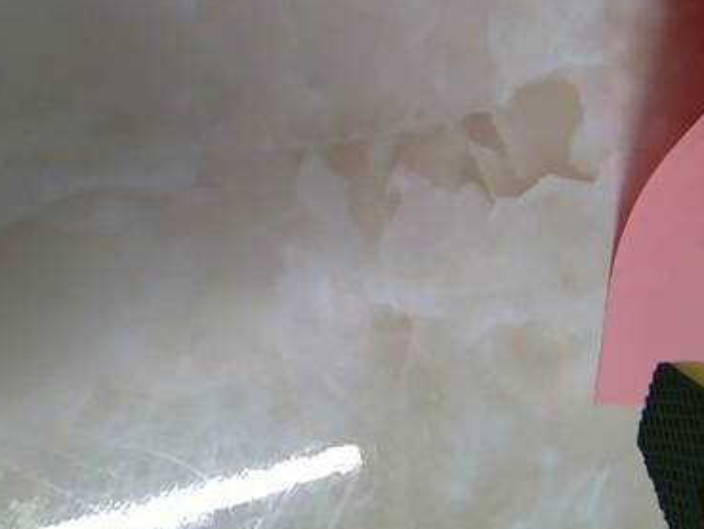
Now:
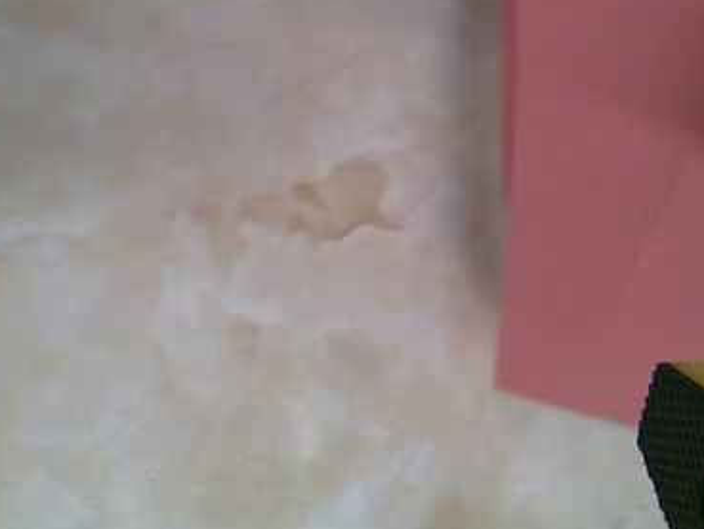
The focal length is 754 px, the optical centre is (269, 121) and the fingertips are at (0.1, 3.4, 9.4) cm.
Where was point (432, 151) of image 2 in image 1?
[640, 71]
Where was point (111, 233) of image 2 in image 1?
[208, 187]
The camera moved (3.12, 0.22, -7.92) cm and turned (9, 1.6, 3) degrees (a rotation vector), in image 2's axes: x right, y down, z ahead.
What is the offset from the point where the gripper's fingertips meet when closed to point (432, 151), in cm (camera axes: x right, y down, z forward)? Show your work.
Same point in image 1: (640, 71)
Lens distortion: small
Without the rotation = (640, 71) rotated by (-9, -1.6, -3) degrees = (614, 171)
Disparity in x = 614 - 432 = 182 px
Pixels from centre = 614 - 269 = 345 px
Depth = (focal length * move right - pixels from centre * move ahead) / disparity = (754 * 3.12 - 345 * (-7.92)) / 182 = (2352.48 - (-2732.4)) / 182 = 5084.88 / 182 = 27.9 cm
Right of the camera = (x - centre x) * depth / focal length = (432 - 269) * 27.9 / 754 = 6.0 cm
Down from the camera = (y - centre y) * depth / focal length = (151 - 121) * 27.9 / 754 = 1.1 cm
From the fingertips = (right, down, depth) - fingertips = (6.0, 1.1, 27.9) - (0.1, 3.4, 9.4) = (5.9, -2.3, 18.5) cm
Between the fingers? no
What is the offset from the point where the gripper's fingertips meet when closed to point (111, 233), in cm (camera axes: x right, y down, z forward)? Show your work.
Same point in image 1: (208, 187)
Lens distortion: small
Without the rotation = (208, 187) rotated by (-9, -1.6, -3) degrees = (192, 313)
Disparity in x = 192 - 111 = 81 px
Pixels from centre = 192 - 269 = -77 px
Depth = (focal length * move right - pixels from centre * move ahead) / disparity = (754 * 3.12 - (-77) * (-7.92)) / 81 = (2352.48 - 609.84) / 81 = 1742.64 / 81 = 21.5 cm
Right of the camera = (x - centre x) * depth / focal length = (111 - 269) * 21.5 / 754 = -4.5 cm
Down from the camera = (y - centre y) * depth / focal length = (233 - 121) * 21.5 / 754 = 3.2 cm
From the fingertips = (right, down, depth) - fingertips = (-4.5, 3.2, 21.5) - (0.1, 3.4, 9.4) = (-4.6, -0.2, 12.1) cm
Between the fingers? no
